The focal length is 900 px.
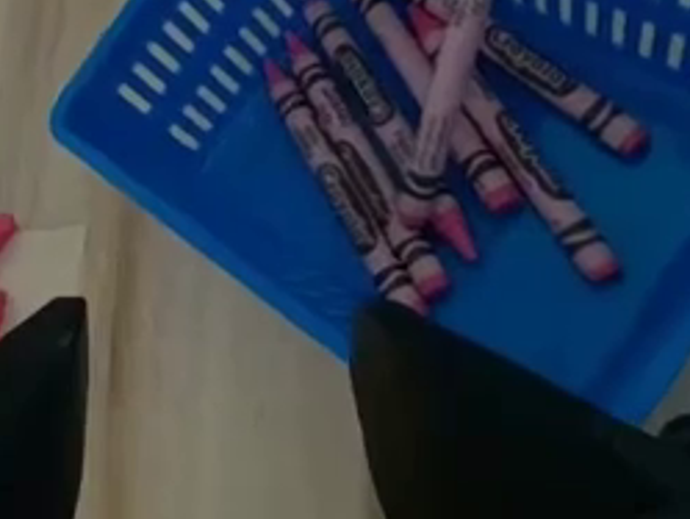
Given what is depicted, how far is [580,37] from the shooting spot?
242 millimetres

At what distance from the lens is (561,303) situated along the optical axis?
0.23m

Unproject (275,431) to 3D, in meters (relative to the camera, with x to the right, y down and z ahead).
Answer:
(-0.020, 0.046, 0.248)

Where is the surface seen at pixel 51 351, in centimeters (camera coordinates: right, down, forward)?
(-2.8, 0.9, 8.4)

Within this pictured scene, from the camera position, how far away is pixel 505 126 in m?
0.24

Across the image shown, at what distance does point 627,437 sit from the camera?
0.08 meters

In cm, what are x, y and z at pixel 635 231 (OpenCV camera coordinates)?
(6.7, -0.7, 23.2)

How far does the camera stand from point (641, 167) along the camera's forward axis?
23.5cm

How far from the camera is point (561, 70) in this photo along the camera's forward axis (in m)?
0.24

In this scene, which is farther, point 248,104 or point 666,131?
point 248,104

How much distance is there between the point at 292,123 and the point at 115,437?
0.10 m

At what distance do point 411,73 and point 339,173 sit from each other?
0.109 feet

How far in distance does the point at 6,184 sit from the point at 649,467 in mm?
265

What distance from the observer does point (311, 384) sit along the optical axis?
0.815 ft

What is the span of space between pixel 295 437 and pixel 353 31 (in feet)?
0.38

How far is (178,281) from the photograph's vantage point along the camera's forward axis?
0.27 metres

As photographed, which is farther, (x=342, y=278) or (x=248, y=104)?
(x=248, y=104)

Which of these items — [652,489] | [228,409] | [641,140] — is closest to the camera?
[652,489]

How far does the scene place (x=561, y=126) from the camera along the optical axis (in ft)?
0.80

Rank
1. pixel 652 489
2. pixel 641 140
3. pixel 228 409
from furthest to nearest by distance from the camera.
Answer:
pixel 228 409 > pixel 641 140 > pixel 652 489

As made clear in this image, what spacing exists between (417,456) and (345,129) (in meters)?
0.17

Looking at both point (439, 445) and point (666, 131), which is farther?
point (666, 131)

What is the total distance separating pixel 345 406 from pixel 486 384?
16.1 cm
